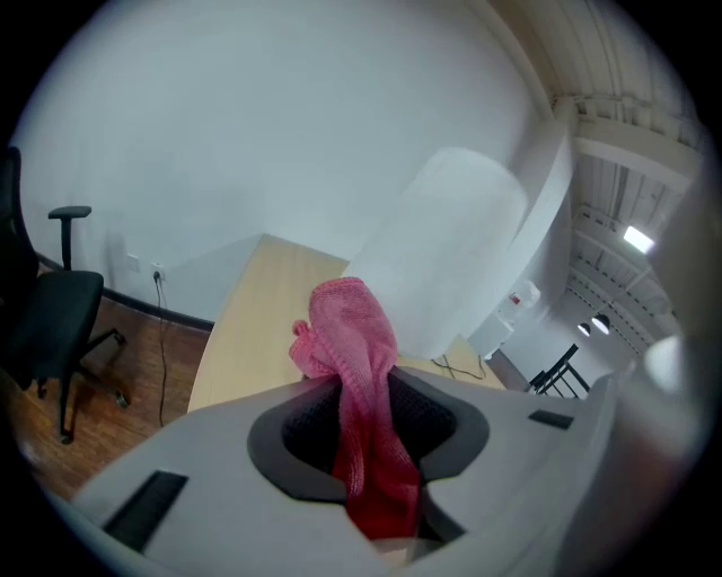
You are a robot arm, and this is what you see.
the spot at (367, 174) ↔ the spot at (513, 314) distance (centimetres) = 192.3
3D distance between the spot at (230, 186) and the spot at (447, 353) (centimetres) = 113.0
depth at the spot at (266, 431) (centimetres) = 4.2
the spot at (245, 305) observed depth (centimetres) = 34.1
camera range to the spot at (447, 353) (centimetres) = 60.9
real distance the spot at (222, 293) to the spot at (245, 305) (centimetres) = 66.3
